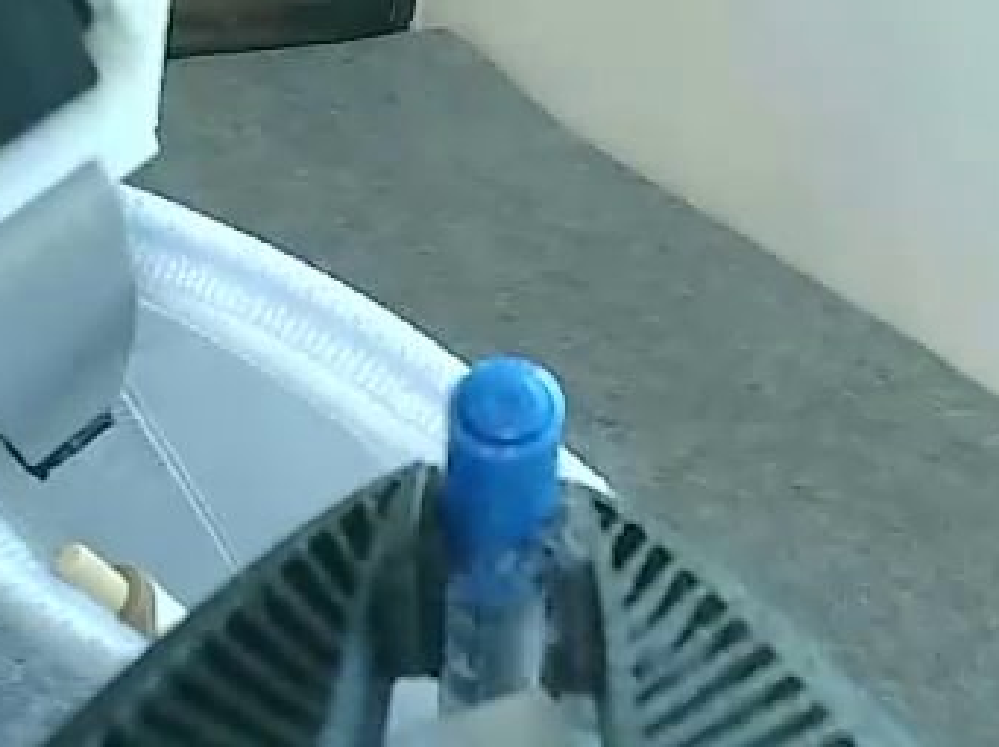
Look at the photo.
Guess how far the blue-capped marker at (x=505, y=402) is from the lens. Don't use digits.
Five inches.
